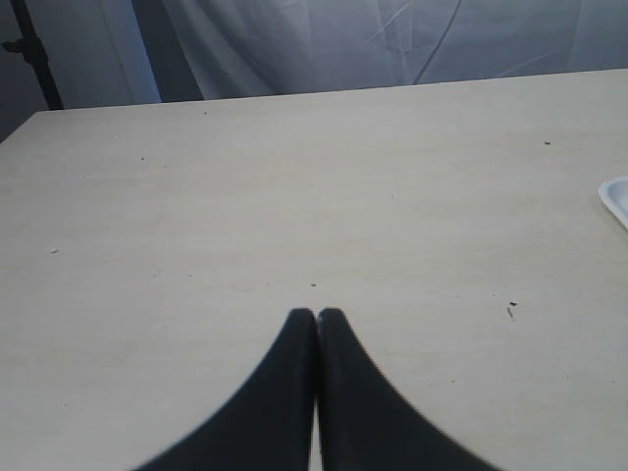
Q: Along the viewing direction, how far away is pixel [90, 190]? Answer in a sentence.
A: The estimated depth of pixel [90, 190] from the camera is 50 centimetres.
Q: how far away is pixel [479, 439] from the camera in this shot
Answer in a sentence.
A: The z-distance from the camera to pixel [479, 439] is 26 centimetres.
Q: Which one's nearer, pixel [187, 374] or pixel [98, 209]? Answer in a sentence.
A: Comparing how far pixel [187, 374] and pixel [98, 209] are from the camera, the nearer is pixel [187, 374].
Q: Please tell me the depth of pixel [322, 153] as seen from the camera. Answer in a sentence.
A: The camera depth at pixel [322, 153] is 52 centimetres.
